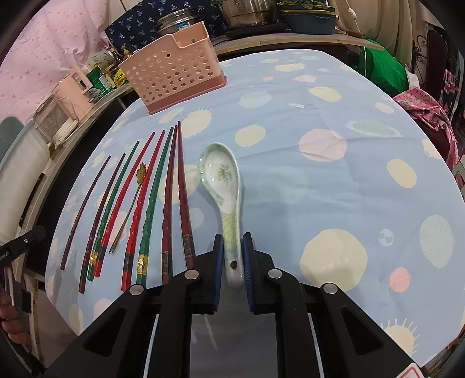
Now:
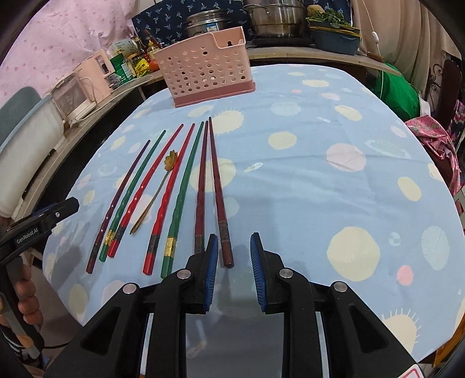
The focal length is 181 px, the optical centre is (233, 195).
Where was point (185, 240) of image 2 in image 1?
[154, 256]
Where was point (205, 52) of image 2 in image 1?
[168, 55]
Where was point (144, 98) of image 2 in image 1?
[124, 108]
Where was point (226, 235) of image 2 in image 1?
[190, 250]
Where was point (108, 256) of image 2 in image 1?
[94, 276]
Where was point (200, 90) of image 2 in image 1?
[170, 94]
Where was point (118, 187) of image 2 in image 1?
[98, 206]
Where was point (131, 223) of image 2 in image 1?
[110, 242]
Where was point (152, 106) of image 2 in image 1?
[130, 116]
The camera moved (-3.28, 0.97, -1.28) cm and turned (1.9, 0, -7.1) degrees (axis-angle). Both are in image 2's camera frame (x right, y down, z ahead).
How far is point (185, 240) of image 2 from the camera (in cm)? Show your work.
Same point in image 1: (154, 256)
Lens distortion: too large to triangulate
Estimated depth ≈ 15.4 cm
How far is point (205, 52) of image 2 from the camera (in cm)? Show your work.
Same point in image 1: (168, 55)
Lens distortion: too large to triangulate
Estimated depth ≈ 26.0 cm
